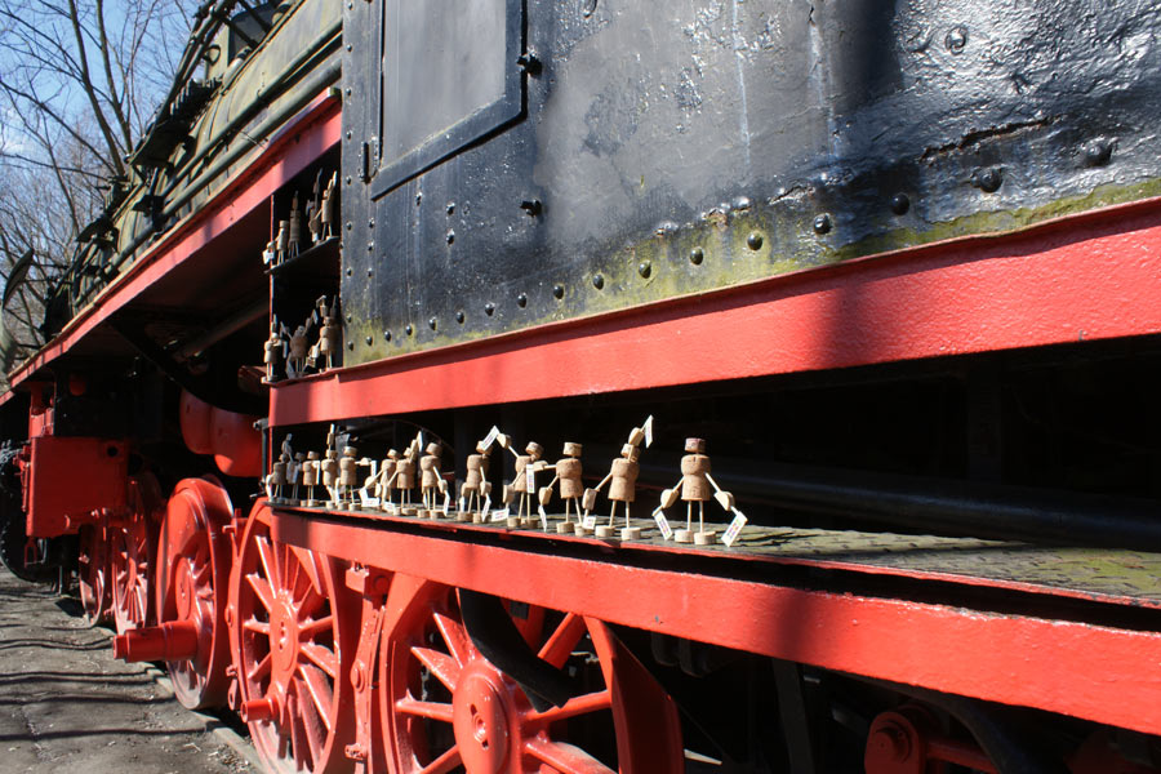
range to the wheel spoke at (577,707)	14 ft
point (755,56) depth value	10 ft
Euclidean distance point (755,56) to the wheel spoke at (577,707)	7 ft
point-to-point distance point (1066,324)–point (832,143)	2 ft
